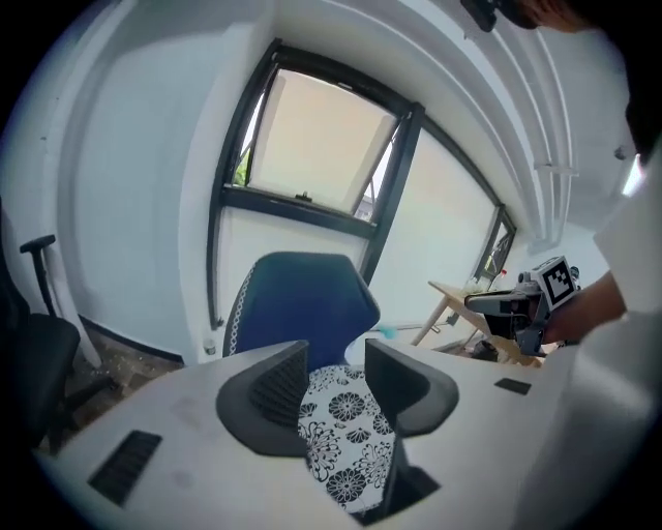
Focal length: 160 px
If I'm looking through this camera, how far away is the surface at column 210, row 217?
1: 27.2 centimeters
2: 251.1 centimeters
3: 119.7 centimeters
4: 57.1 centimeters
4
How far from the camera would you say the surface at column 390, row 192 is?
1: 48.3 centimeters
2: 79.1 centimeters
2
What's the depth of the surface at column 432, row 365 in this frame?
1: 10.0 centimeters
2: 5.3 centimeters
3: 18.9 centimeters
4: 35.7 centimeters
2
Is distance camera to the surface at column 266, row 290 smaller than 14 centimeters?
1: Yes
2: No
2
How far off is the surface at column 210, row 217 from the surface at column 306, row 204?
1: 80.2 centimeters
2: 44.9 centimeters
2
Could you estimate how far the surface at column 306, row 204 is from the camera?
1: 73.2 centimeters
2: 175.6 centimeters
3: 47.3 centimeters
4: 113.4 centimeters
1
